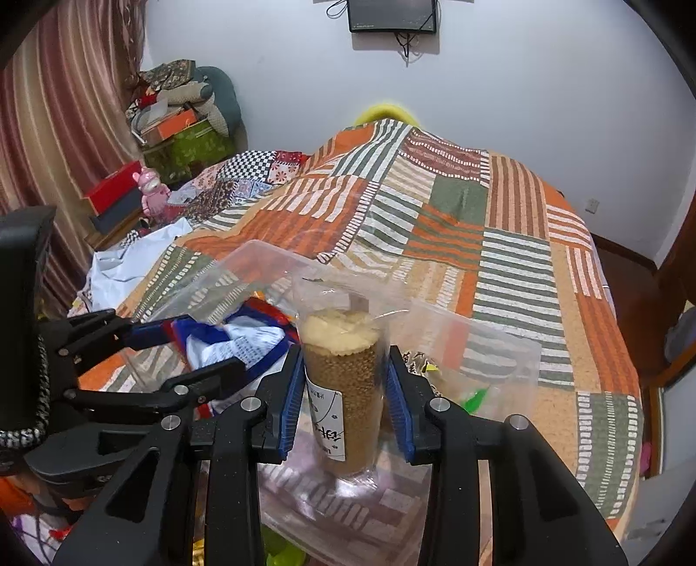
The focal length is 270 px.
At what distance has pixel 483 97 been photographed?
0.895 meters

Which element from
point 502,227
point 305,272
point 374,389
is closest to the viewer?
point 374,389

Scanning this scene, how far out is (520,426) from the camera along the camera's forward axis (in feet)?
0.193

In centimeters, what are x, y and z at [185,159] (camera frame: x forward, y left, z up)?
(114.7, 82.3, 69.5)

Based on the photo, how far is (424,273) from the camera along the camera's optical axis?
350mm

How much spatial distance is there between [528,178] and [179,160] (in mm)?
1525

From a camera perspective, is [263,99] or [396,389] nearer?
[396,389]

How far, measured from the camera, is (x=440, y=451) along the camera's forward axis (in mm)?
58

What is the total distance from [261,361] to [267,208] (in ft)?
1.173

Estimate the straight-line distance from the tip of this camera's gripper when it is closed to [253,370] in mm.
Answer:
59

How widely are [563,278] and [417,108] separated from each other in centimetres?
116.7

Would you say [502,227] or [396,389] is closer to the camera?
[396,389]

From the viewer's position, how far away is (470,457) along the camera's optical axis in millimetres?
52

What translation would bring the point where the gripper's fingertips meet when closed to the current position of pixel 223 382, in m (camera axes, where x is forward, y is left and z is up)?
(0.002, 0.064, -0.015)

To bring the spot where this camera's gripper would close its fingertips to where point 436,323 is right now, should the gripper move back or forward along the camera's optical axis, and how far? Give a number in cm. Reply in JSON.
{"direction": "forward", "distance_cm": 4.1}

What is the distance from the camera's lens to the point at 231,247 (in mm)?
346

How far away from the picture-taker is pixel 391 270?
1.183 feet

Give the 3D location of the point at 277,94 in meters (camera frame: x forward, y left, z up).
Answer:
(1.189, 0.344, 1.090)

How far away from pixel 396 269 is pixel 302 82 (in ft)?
4.374

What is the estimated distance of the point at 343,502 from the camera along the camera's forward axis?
135 millimetres

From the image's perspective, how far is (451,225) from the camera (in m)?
0.412

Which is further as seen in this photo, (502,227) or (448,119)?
(448,119)

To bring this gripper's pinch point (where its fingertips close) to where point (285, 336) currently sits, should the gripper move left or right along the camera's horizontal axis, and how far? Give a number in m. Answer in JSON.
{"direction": "left", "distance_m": 0.036}

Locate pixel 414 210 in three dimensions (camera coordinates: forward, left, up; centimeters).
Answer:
(41.3, -12.3, 12.8)

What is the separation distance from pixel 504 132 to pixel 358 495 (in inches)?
58.23

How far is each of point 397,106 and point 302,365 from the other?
54.95 inches

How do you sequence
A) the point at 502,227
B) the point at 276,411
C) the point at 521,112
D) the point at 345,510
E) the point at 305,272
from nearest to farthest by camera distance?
1. the point at 276,411
2. the point at 345,510
3. the point at 305,272
4. the point at 502,227
5. the point at 521,112
